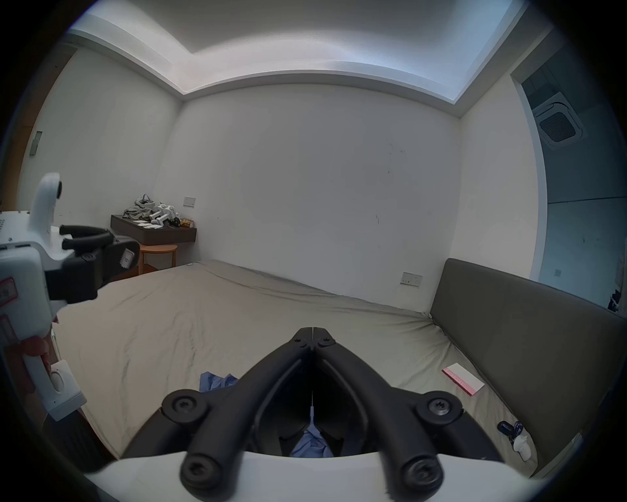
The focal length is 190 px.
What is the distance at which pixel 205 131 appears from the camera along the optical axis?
1.52 meters

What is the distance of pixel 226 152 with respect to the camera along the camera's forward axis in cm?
150.0

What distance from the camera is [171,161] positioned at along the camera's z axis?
1618 mm

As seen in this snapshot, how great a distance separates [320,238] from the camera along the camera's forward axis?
1.43 metres

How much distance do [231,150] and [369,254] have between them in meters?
1.57

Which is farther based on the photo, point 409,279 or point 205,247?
point 205,247

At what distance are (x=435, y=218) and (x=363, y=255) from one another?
679 millimetres

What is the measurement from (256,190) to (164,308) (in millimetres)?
1162

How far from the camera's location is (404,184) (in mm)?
1287

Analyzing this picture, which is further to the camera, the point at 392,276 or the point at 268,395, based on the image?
the point at 392,276

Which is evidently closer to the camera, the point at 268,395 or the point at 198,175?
the point at 268,395

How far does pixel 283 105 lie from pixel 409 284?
1933 millimetres

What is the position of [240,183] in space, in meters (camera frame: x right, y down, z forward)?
(-0.650, -0.608, 1.504)

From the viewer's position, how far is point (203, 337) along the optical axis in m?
0.59

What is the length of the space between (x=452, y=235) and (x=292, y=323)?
4.579 ft

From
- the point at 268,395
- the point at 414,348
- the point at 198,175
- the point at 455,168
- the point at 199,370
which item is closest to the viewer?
the point at 268,395

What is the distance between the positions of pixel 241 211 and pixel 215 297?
85.9cm

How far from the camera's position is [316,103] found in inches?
52.07

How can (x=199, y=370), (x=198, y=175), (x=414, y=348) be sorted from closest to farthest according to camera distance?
(x=199, y=370) < (x=414, y=348) < (x=198, y=175)

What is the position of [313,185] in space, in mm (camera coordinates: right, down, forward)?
(-5, -522, 1404)

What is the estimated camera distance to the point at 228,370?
18.86 inches

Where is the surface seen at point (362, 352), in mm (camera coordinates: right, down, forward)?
(221, 455, 733)

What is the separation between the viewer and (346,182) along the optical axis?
4.465 ft
